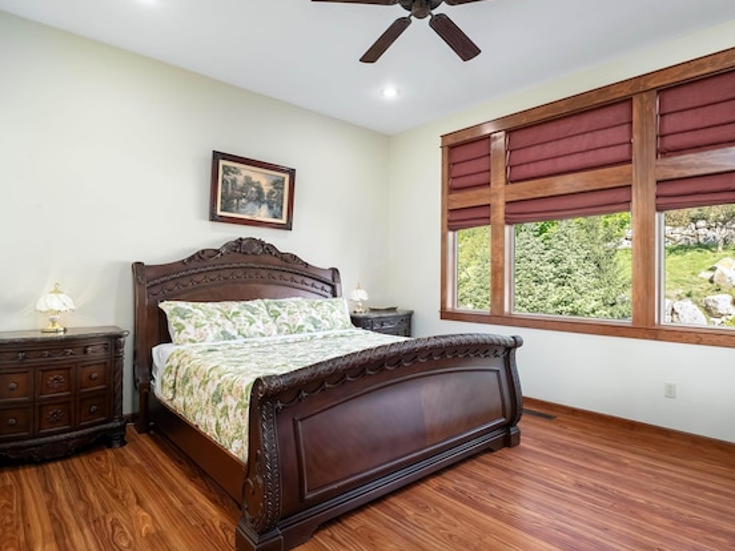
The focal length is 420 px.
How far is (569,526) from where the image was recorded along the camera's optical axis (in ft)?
6.81

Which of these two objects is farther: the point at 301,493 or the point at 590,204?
the point at 590,204

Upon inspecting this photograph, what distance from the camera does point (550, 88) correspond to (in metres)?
3.95

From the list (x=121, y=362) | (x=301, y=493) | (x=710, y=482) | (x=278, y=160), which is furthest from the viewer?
(x=278, y=160)

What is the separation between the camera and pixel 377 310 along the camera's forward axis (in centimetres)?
511

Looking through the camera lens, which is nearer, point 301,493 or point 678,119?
point 301,493

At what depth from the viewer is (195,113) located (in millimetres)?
3880

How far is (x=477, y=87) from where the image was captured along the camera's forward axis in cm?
408

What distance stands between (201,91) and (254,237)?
55.9 inches

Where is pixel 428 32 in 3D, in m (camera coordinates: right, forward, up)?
(0.45, 3.15, 1.81)

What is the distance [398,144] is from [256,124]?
1.93 meters

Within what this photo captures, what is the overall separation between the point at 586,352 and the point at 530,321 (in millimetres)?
570

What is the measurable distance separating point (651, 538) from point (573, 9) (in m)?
3.17

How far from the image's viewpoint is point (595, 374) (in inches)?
144

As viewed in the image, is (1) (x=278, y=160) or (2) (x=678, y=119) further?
(1) (x=278, y=160)

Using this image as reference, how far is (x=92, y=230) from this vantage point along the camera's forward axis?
3352 mm

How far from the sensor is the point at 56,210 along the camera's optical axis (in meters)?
3.20

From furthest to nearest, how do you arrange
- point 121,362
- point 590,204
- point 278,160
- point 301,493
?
point 278,160 → point 590,204 → point 121,362 → point 301,493

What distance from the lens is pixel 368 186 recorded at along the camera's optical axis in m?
5.31

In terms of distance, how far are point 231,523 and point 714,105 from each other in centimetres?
420

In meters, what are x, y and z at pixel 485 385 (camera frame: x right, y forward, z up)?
(0.82, 2.91, -0.76)

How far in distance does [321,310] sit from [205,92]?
2300 millimetres

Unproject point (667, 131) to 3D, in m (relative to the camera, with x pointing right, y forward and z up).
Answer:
(2.37, 3.30, 1.14)
